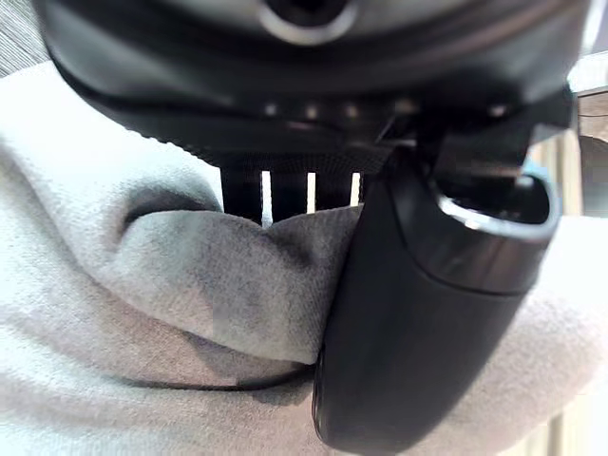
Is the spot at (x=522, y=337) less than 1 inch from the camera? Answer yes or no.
No.

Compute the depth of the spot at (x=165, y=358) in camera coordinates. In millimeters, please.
Maybe 77 millimeters.

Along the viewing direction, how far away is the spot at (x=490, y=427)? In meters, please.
Maybe 0.073 meters.

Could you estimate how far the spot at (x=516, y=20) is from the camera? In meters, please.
Depth: 0.037 meters.

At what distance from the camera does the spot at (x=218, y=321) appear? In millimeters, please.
Estimated at 64 millimeters.

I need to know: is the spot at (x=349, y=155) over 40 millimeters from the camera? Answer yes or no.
Yes.

